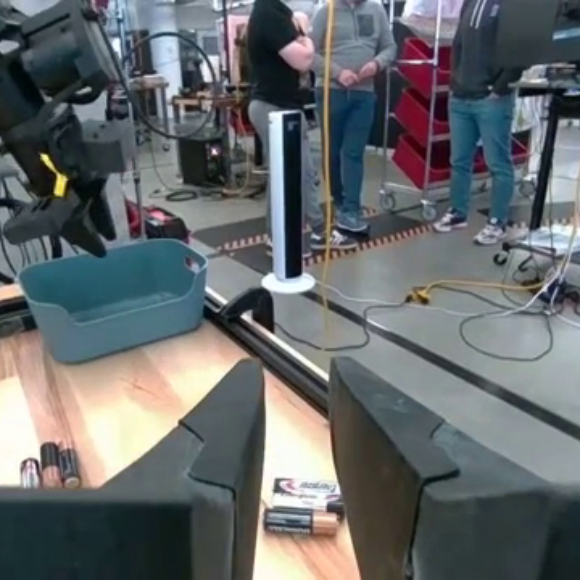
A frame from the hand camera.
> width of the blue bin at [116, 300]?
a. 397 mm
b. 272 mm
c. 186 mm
c.
